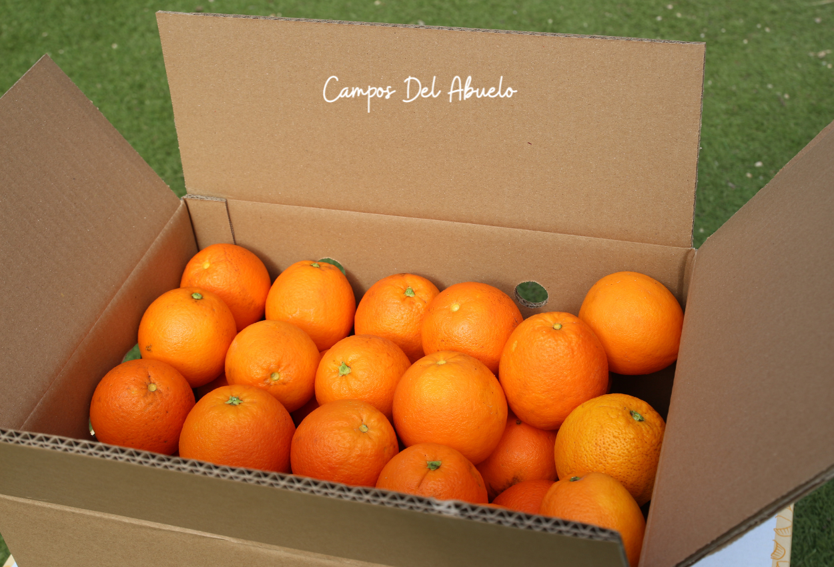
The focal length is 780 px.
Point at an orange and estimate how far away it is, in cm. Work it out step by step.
Position in the image: (239, 429)
Opposite edges: (183, 425), (292, 435)
Apparent size = sqrt((292 - 183)^2 + (435 - 425)^2) = 109 px
Physical size: about 7.6 cm
Distance = focal length * physical size / apparent size = 780 * 7.6 / 109 = 54.4 cm
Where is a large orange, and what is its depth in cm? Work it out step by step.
Position in the image: (552, 369)
Opposite edges: (524, 421), (578, 319)
Apparent size = sqrt((578 - 524)^2 + (421 - 319)^2) = 115 px
Physical size: about 8.4 cm
Distance = focal length * physical size / apparent size = 780 * 8.4 / 115 = 57.0 cm
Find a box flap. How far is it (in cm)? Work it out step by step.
Position in the image: (441, 137)
Opposite edges: (174, 96), (696, 150)
Apparent size = sqrt((696 - 174)^2 + (150 - 96)^2) = 525 px
Physical size: about 42.4 cm
Distance = focal length * physical size / apparent size = 780 * 42.4 / 525 = 63.0 cm
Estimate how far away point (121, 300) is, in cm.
62.7
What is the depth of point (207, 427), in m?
0.536
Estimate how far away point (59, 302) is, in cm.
57.6
